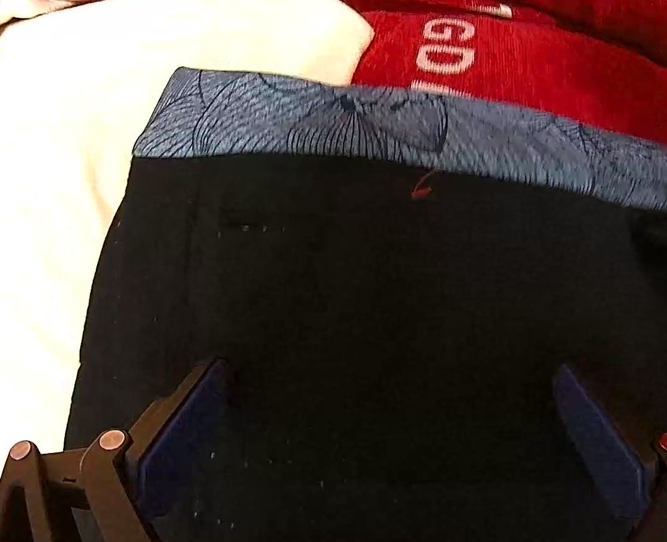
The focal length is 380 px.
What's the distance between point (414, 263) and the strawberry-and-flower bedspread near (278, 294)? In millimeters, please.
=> Strawberry-and-flower bedspread not found
How far are point (216, 85) and point (452, 381) from each other? In millimeters, please.
=> 173
